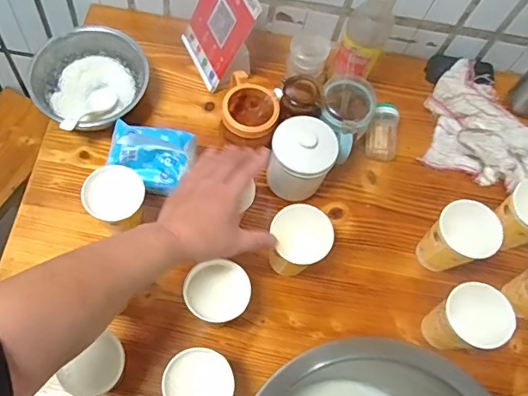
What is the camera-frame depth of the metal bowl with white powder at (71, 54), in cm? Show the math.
Edge pixels: (27, 79), (149, 79)
Actual span across the view ≈ 18.8 cm
Span in the image = 149 − 27 = 122 px
Focal length ≈ 500 px
Distance = focal length × actual span ÷ span in the image = 500 × 18.8 ÷ 122 = 77.0 cm
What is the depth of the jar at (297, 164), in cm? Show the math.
Edge pixels: (302, 115), (302, 201)
Actual span across the view ≈ 12.1 cm
Span in the image = 201 − 115 = 86 px
Distance = focal length × actual span ÷ span in the image = 500 × 12.1 ÷ 86 = 70.3 cm
